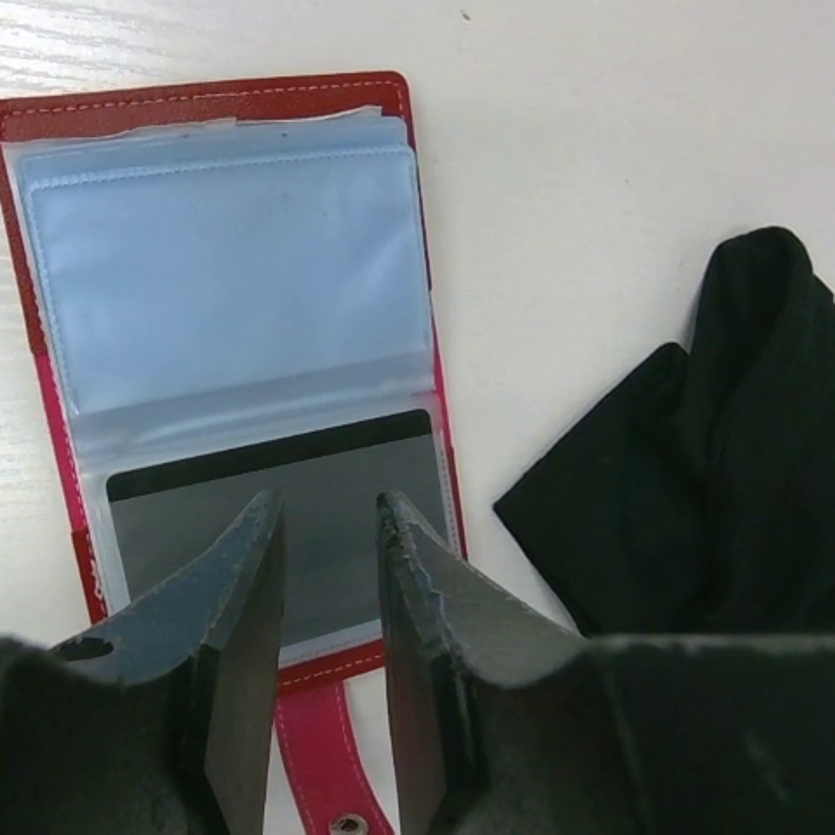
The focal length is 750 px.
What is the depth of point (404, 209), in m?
0.193
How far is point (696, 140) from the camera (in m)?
0.231
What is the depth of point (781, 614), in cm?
21.8
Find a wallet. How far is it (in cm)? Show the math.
Position in the image: (214, 204)
Endpoints: (43, 406), (437, 358)
Apparent span = √((437 - 43)² + (406 - 358)²) = 397 px
Real span ≈ 10.1 cm
Distance = focal length · real span / apparent span = 750 · 10.1 / 397 = 19.1 cm
